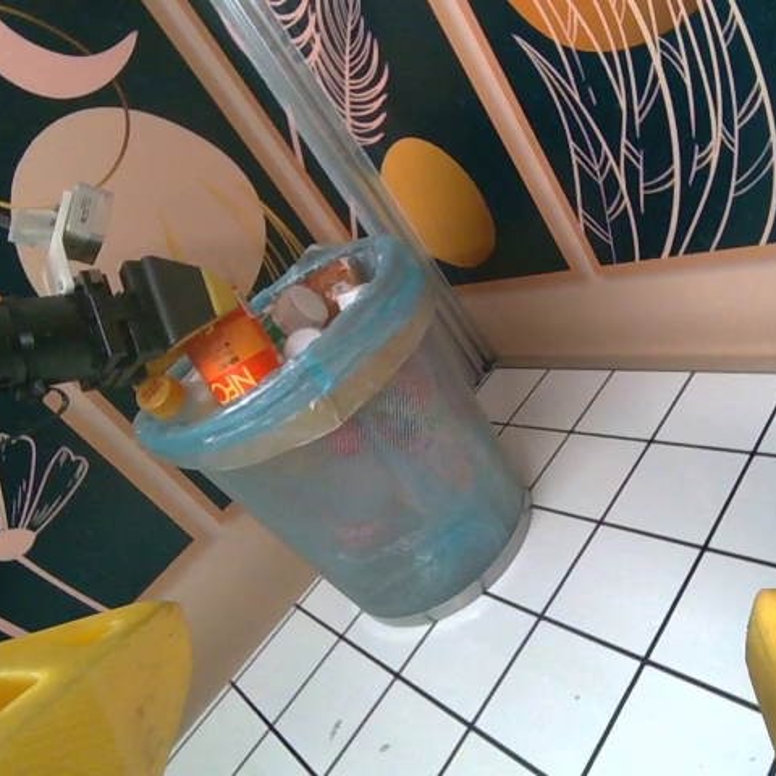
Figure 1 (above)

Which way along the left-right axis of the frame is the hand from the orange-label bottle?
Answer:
right
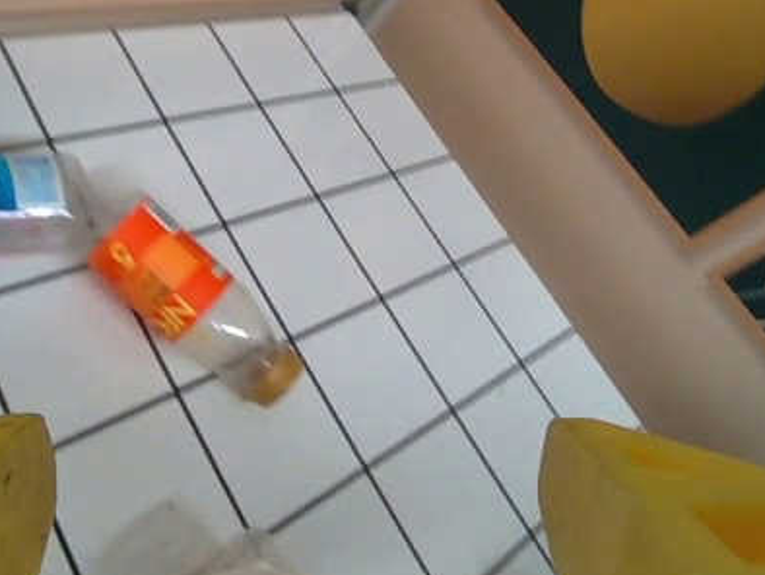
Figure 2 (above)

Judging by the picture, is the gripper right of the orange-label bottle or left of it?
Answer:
right
